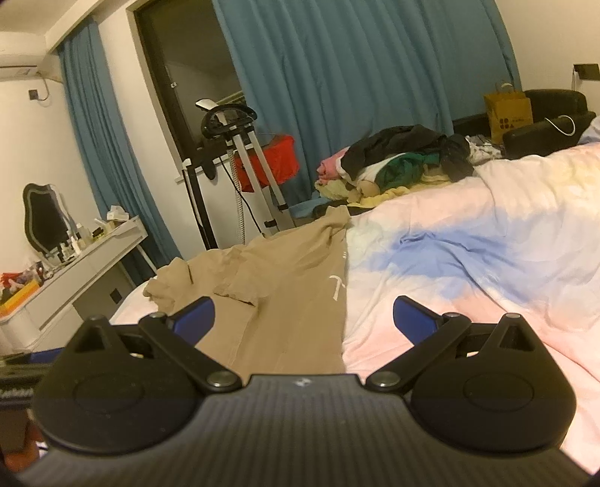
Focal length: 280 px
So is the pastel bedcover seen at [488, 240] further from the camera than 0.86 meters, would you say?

No

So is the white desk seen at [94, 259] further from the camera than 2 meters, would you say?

No

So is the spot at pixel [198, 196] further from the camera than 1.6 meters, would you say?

No

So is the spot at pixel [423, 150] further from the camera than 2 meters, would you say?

No

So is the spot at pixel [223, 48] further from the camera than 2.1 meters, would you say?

No

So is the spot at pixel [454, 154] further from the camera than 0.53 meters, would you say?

Yes

